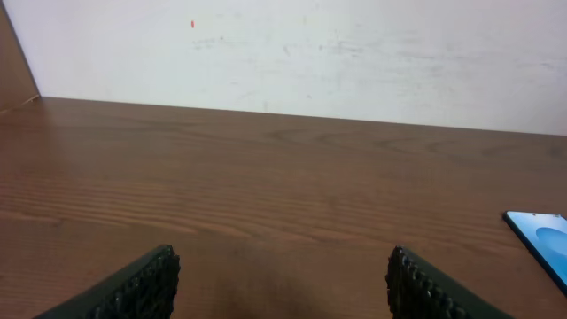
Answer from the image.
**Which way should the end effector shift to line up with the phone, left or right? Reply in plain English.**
To bring the tool in line with the phone, nudge it right.

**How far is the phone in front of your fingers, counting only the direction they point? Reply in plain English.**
The forward offset of the phone from the gripper's fingertips along the gripper's axis is 20.4 cm.

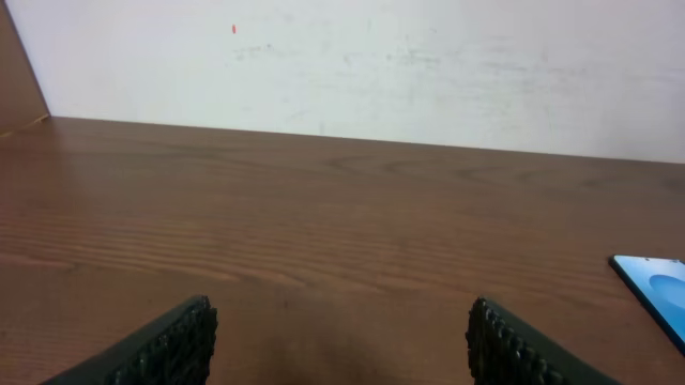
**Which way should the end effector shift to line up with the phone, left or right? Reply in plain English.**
To bring the tool in line with the phone, nudge it right.

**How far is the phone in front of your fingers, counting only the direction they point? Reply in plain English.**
The forward offset of the phone from the gripper's fingertips along the gripper's axis is 20.3 cm.

